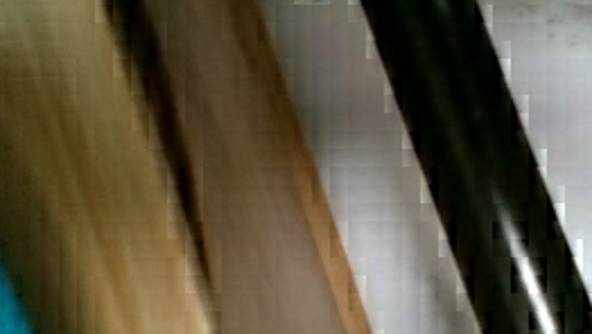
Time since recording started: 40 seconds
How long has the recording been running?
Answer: 40 seconds.
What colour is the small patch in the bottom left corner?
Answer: The patch in the bottom left corner is blue.
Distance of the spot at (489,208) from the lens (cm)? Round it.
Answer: ~12 cm
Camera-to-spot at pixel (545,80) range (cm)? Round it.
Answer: ~21 cm
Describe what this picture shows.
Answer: It is a blurry, tilted close-up of light brown, wood-like surfaces on the left and a shiny black bar crossing a pale grey background on the right.
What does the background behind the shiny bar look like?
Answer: A plain, pale grey surface.
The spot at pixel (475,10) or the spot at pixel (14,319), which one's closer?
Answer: the spot at pixel (14,319)
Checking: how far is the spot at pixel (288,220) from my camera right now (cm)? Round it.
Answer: ~17 cm
